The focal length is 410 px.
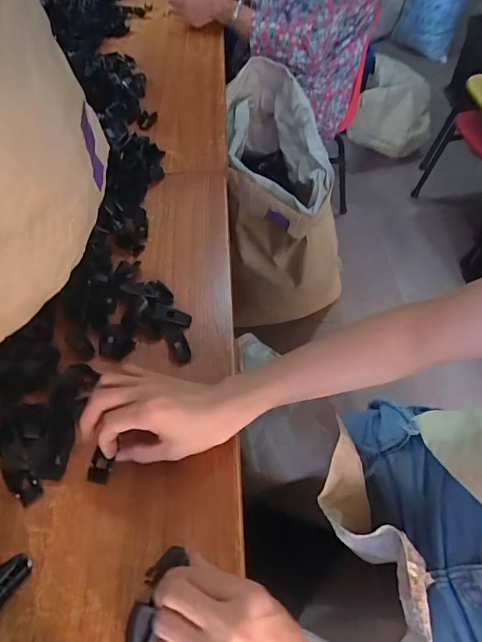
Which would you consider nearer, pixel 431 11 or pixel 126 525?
pixel 126 525

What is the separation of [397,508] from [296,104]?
2.649 ft

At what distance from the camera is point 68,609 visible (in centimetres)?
30.3

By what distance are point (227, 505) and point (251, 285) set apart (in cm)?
62.4

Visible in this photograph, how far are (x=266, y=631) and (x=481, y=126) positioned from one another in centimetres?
159.2

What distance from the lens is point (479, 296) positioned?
355 millimetres

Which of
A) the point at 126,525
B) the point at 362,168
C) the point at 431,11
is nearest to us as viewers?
the point at 126,525

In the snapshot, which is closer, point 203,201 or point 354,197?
point 203,201

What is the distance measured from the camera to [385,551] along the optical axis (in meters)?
0.395

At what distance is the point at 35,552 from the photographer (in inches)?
12.83

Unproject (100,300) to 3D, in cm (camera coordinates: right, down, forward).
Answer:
(-16.3, -2.4, 47.4)

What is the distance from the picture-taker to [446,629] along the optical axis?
1.207ft

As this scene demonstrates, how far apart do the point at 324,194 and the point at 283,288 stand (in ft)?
0.907

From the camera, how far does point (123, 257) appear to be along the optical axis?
515mm

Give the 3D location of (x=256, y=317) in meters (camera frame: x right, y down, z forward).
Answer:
(0.039, -0.010, 1.044)

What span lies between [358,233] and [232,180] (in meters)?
0.876

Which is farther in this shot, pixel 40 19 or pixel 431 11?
pixel 431 11

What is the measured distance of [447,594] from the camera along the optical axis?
375mm

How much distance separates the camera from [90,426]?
1.133 feet

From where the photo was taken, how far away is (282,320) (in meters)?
1.084

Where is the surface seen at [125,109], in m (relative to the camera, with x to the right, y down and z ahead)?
(-0.204, -0.374, 0.720)

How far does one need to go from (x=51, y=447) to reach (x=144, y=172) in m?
0.406

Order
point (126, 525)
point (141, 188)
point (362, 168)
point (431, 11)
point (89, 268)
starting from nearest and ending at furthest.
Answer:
point (126, 525) → point (89, 268) → point (141, 188) → point (362, 168) → point (431, 11)
